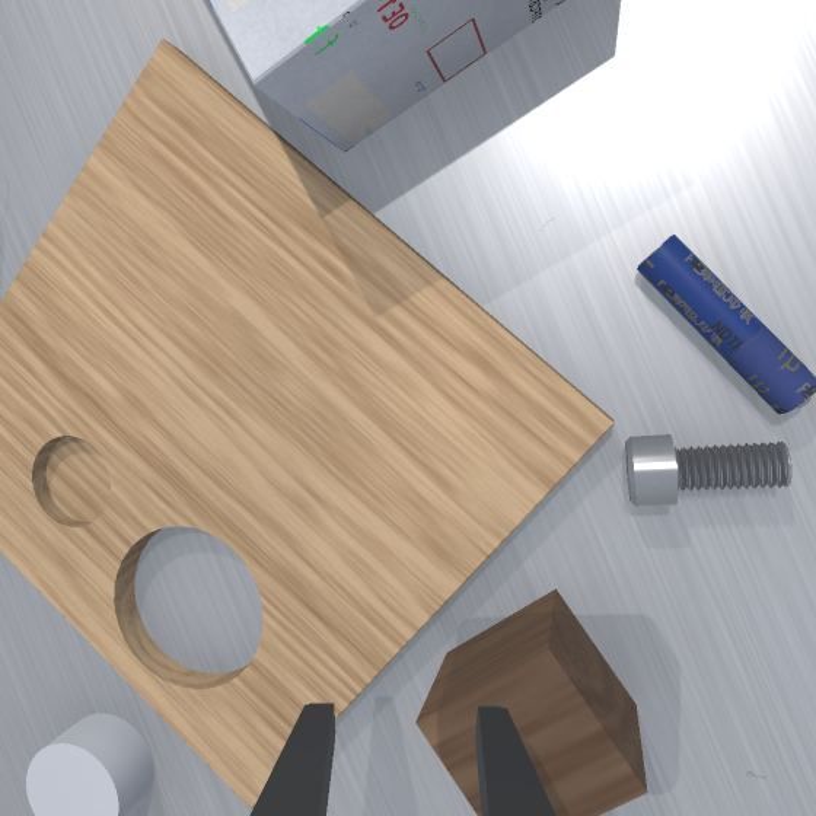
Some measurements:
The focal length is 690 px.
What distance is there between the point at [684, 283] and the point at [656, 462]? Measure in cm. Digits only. 3.8
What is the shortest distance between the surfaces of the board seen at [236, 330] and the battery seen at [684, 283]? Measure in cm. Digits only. 2.6
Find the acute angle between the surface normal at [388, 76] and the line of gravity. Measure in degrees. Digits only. 90
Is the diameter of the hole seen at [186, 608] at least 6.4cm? no
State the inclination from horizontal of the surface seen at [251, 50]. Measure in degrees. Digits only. 0
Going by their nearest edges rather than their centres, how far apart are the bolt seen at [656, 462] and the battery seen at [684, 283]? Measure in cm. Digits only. 0.6
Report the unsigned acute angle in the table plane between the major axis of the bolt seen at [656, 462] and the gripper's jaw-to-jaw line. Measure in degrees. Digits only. 7
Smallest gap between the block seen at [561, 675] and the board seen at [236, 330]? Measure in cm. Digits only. 1.0
